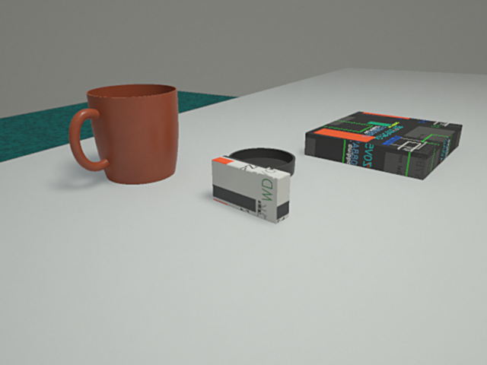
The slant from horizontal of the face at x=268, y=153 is 88 deg.
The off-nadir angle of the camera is 68 deg.
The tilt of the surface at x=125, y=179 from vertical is 12 deg.
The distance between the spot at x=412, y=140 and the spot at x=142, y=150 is 30.6 centimetres.
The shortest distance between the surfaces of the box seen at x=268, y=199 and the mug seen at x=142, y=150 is 7.4 centimetres.
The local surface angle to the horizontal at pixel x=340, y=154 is 90 deg.
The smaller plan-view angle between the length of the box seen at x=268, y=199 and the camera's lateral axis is 42 deg.
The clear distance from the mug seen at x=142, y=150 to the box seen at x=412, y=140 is 16.0 centimetres.
